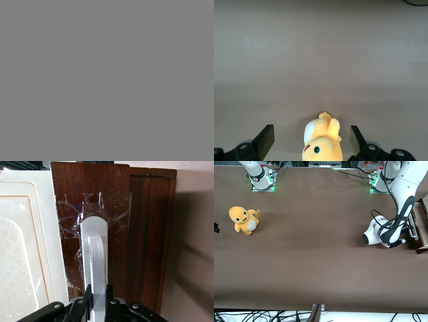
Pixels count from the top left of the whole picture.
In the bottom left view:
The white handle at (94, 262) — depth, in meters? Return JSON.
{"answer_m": 0.124}

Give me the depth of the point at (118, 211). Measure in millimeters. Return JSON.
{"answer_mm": 145}

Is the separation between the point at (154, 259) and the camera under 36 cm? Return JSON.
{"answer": true}

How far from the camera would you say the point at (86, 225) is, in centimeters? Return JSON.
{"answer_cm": 13.8}

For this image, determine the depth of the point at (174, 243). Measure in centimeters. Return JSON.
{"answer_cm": 25.0}

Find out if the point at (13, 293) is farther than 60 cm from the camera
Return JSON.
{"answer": false}

